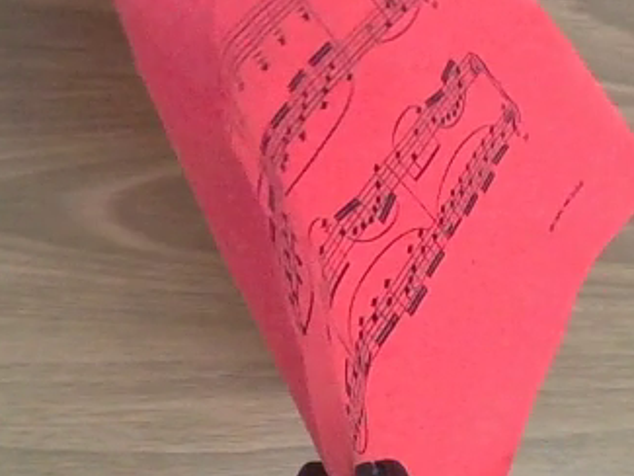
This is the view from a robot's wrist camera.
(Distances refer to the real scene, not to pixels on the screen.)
Tell me the distance between the spot at pixel (605, 135) and the spot at pixel (147, 424). A rough figure will do.
Around 15 cm.
Tell me the distance between the spot at pixel (599, 437) and the spot at pixel (328, 55). A rough figure will do.
Around 14 cm.
Tell me the distance between the spot at pixel (512, 377) and the spot at pixel (114, 283). A rough figure will do.
Around 11 cm.
